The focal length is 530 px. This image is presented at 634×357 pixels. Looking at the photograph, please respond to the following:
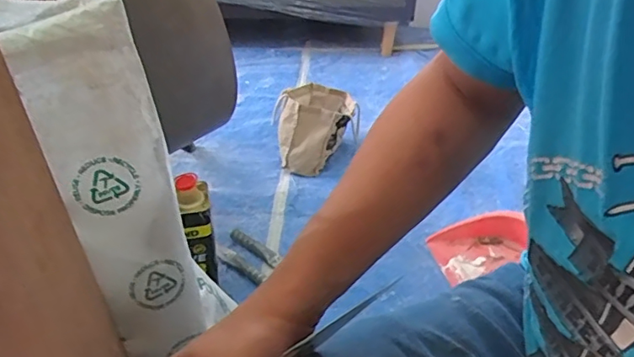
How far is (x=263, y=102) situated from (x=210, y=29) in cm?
67.0

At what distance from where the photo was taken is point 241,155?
1.46 meters

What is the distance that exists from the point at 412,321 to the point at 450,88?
19.4 cm

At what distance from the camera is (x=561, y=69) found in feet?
0.92

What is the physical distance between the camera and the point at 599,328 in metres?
0.29

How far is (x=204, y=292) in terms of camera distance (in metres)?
0.67

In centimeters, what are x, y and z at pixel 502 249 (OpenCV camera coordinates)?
(41.7, 16.0, 119.9)

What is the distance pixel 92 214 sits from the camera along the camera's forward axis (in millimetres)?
500

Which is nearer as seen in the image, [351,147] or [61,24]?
[61,24]

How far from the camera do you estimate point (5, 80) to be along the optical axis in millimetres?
379

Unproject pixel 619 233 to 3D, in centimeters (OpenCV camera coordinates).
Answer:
(14.8, 2.7, 26.1)

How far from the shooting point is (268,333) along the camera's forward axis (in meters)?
0.34

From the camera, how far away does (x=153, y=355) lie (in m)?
0.61

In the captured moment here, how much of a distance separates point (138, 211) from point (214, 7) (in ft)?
2.12

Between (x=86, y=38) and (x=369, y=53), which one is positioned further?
(x=369, y=53)

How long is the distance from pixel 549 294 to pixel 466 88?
174mm

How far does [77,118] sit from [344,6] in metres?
1.64

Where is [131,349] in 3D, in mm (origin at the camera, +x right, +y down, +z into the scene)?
(-203, 187, 589)

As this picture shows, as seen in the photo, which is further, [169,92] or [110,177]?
[169,92]

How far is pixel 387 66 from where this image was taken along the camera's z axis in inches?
77.21

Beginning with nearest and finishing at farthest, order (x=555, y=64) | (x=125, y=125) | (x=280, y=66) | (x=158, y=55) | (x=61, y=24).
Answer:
(x=555, y=64) → (x=61, y=24) → (x=125, y=125) → (x=158, y=55) → (x=280, y=66)

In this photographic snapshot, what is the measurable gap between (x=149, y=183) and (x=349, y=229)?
22.7 centimetres

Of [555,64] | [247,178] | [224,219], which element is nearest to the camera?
[555,64]
